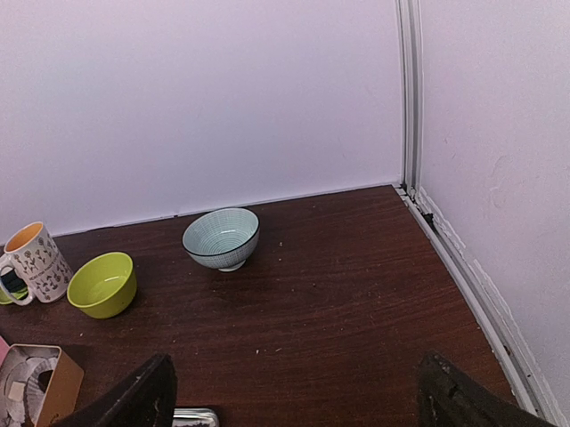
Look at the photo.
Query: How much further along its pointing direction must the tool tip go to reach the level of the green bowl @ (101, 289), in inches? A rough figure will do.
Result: 10 in.
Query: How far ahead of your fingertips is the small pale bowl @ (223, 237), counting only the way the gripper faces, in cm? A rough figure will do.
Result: 33 cm.
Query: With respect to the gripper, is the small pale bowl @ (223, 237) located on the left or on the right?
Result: Left.
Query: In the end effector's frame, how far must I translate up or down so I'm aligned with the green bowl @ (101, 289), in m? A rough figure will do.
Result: 0.18 m down.
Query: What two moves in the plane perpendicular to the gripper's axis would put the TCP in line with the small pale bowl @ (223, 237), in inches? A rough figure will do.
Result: 4 in to the left, 5 in down.
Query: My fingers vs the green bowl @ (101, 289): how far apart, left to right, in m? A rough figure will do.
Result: 0.30 m to the left.
